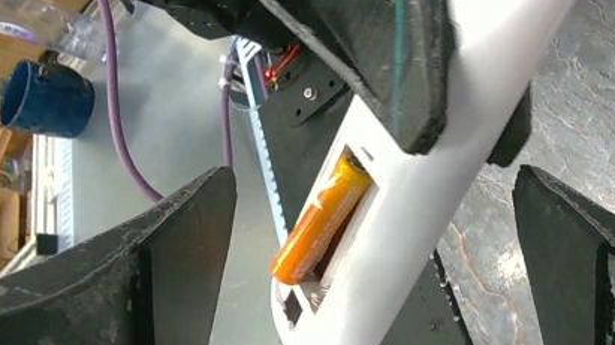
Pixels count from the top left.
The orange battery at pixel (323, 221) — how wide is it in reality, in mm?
About 11 mm.
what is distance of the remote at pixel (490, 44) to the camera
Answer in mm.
It's roughly 126 mm from the lens.
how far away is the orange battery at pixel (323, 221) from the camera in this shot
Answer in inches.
Maybe 6.3 in.
